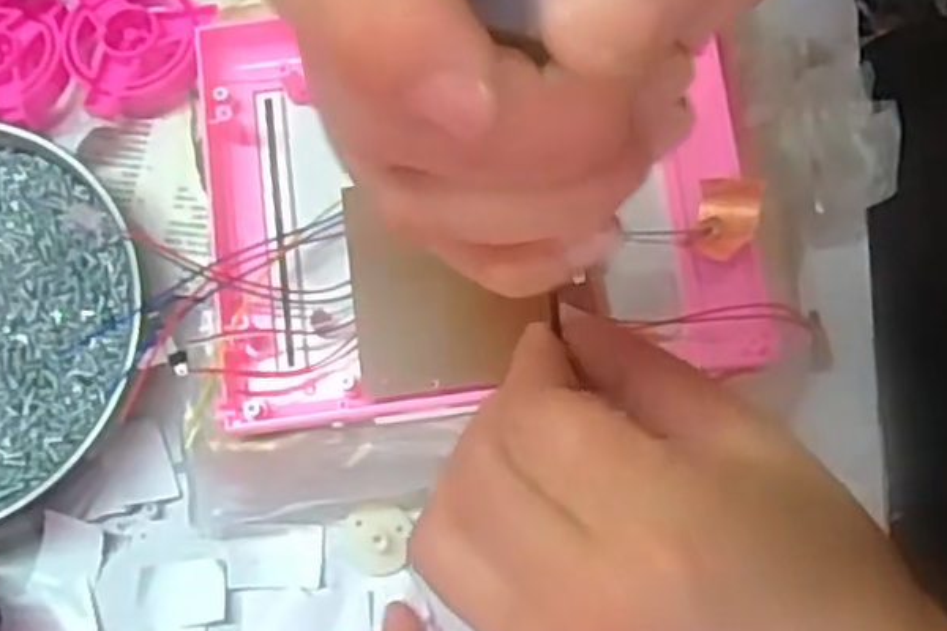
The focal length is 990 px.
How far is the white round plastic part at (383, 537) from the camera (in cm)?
31.8
